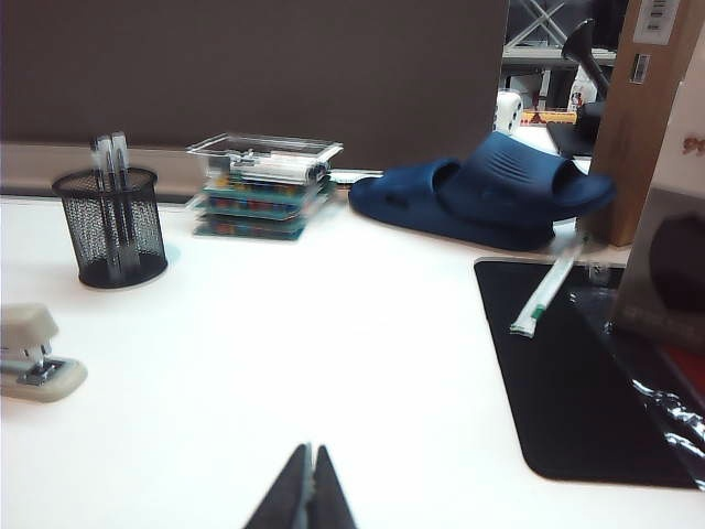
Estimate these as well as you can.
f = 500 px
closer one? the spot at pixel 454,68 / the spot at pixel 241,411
spot at pixel 241,411
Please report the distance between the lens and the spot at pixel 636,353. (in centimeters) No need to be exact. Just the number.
39
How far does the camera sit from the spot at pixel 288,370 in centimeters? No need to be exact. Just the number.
37
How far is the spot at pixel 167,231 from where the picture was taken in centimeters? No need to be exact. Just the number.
61
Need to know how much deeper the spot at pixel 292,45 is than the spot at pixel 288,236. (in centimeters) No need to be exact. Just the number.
11
